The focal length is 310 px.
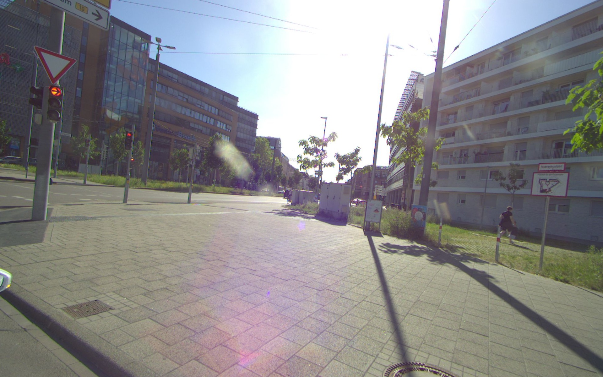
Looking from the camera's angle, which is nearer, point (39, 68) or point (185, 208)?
point (39, 68)

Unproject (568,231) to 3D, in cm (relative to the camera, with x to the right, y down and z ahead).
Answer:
(2521, 315, 2937)

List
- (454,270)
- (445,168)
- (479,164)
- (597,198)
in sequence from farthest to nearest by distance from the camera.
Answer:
(445,168), (479,164), (597,198), (454,270)

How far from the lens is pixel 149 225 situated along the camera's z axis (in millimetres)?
8486

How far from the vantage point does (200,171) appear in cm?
7614

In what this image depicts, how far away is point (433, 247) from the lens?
9905 mm

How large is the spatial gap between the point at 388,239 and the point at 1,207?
12.2 m

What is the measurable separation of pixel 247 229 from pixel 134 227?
3117mm

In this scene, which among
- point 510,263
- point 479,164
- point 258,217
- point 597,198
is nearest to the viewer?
point 510,263

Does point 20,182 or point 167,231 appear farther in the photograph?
point 20,182

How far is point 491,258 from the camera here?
876 centimetres

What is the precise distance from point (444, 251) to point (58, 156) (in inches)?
2636

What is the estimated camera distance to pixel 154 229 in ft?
26.4

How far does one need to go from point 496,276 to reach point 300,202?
67.5 feet

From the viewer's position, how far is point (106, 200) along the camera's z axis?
49.2 feet

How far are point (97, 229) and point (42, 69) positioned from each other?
3878 mm

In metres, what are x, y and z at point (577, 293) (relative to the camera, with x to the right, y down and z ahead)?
(5.21, 1.77, 5.89)

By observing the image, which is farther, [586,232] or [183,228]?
[586,232]

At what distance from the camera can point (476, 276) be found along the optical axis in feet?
20.8

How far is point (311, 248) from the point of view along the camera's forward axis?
7.41 metres

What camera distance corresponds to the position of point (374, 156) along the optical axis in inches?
506

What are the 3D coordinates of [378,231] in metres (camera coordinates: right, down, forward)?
(3.07, 1.34, 12.50)

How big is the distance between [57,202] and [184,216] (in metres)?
5.18
